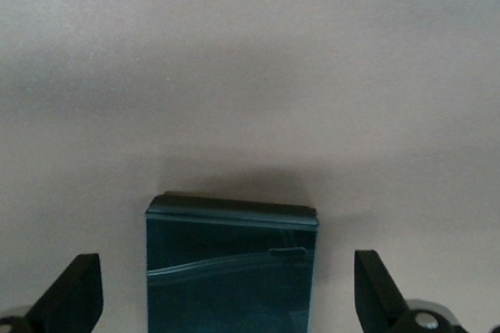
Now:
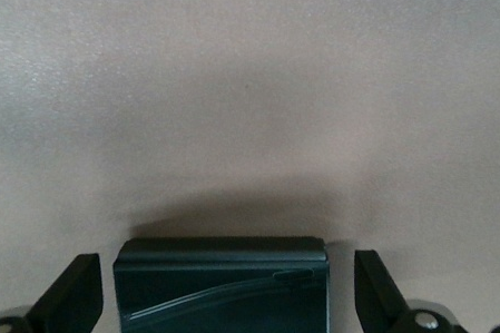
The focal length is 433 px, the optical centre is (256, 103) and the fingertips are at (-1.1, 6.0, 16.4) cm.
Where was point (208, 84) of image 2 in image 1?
[232, 71]
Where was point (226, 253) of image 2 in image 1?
[237, 212]
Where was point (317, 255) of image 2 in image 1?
[310, 221]
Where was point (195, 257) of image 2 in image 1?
[211, 216]
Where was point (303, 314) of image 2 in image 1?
[293, 291]
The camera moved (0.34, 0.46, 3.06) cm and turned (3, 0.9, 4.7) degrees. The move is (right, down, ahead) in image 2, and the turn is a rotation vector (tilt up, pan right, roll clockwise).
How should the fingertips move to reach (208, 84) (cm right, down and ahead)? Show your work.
Same point in image 1: (232, 71)
Lens distortion: small
Corrected for the turn = (232, 71) rotated by (-3, -0.9, -4.7) degrees = (224, 96)
Parallax in x = 224 − 208 = 16 px
Pixels from centre = 224 − 256 = -32 px
Depth = (focal length × move right − pixels from centre × move ahead) ÷ parallax = (433 × 0.34 − (-32) × 3.06) ÷ 16 = (147.22 − (-97.92)) ÷ 16 = 245.14 ÷ 16 = 15.3 cm
Right of the camera = (x − centre x) × depth ÷ focal length = (208 − 256) × 15.3 ÷ 433 = -1.7 cm
Down from the camera = (y − centre y) × depth ÷ focal length = (84 − 103) × 15.3 ÷ 433 = -0.7 cm
Offset = (right, down, depth) − fingertips = (-1.7, -0.7, 15.3) − (-1.1, 6.0, 16.4) = (-0.6, -6.7, -1.1) cm
Between the fingers? no
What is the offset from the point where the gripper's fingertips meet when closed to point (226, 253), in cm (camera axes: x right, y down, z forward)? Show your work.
Same point in image 1: (237, 212)
Lens distortion: small
Corrected for the turn = (237, 212) rotated by (-3, -0.9, -4.7) degrees = (240, 238)
Parallax in y = 238 − 253 = -15 px
Pixels from centre = 238 − 103 = 135 px
Depth = (focal length × move down − pixels from centre × move ahead) ÷ parallax = (433 × 0.46 − 135 × 3.06) ÷ (-15) = (199.18 − 413.1) ÷ (-15) = -213.92 ÷ (-15) = 14.3 cm
Right of the camera = (x − centre x) × depth ÷ focal length = (226 − 256) × 14.3 ÷ 433 = -1.0 cm
Down from the camera = (y − centre y) × depth ÷ focal length = (253 − 103) × 14.3 ÷ 433 = 5.0 cm
Offset = (right, down, depth) − fingertips = (-1.0, 5.0, 14.3) − (-1.1, 6.0, 16.4) = (0.1, -1.0, -2.1) cm
Between the fingers? maybe
